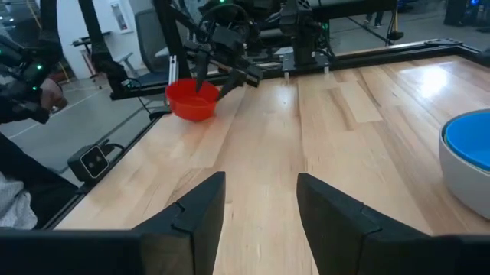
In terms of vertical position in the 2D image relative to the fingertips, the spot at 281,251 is further down.
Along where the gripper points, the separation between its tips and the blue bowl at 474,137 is 16.2 cm.
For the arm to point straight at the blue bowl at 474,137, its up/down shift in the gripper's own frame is 3.9 cm down.
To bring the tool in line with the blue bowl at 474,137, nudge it right.
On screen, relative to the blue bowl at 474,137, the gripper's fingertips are lower.
